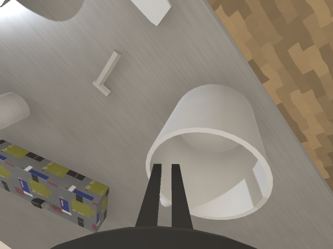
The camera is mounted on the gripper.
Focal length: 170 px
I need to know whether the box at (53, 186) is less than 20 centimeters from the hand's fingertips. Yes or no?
no
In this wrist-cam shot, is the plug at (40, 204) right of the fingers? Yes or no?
no
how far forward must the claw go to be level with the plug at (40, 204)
About 118 millimeters, forward only.
